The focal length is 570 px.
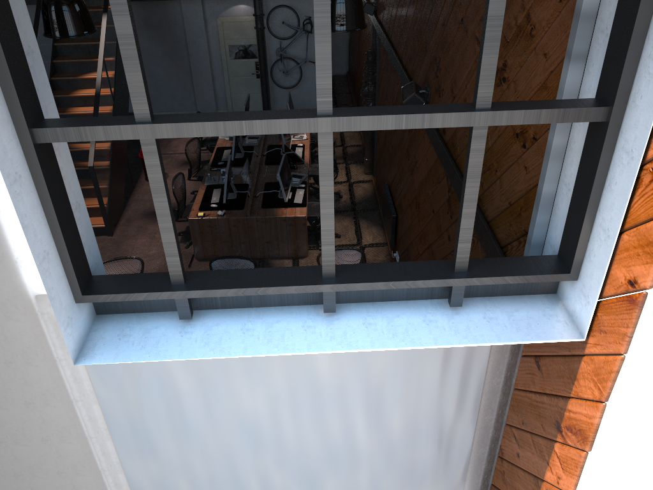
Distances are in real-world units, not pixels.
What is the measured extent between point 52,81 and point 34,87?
888 centimetres

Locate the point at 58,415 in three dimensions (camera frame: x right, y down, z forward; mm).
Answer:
(-1696, 1077, 3584)

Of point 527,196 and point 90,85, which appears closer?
point 527,196

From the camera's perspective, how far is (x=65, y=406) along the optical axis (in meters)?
3.54

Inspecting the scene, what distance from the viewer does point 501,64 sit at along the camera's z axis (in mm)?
3597

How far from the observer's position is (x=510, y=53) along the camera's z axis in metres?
3.43

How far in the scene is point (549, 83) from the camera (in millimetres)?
2903

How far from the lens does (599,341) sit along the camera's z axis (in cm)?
251

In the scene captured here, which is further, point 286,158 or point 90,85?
point 90,85

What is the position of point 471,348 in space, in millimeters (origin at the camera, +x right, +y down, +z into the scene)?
(877, 622, 3417)

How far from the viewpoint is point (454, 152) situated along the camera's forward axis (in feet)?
15.9

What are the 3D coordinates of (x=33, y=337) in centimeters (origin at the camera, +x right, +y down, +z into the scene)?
(-167, 52, 322)

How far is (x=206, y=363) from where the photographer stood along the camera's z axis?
11.1ft

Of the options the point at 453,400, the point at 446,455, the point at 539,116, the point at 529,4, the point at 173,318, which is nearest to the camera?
the point at 539,116

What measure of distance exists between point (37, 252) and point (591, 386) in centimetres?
247

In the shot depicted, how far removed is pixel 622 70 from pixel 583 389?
1456 mm

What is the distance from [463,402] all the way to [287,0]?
10868mm

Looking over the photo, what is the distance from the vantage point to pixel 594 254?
248 centimetres

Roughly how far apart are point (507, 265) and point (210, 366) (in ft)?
6.02

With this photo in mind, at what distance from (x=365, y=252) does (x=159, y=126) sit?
6745 millimetres

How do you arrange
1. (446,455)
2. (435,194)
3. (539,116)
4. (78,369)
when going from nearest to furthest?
1. (539,116)
2. (78,369)
3. (446,455)
4. (435,194)

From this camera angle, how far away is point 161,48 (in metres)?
12.9

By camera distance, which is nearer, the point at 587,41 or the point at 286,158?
the point at 587,41
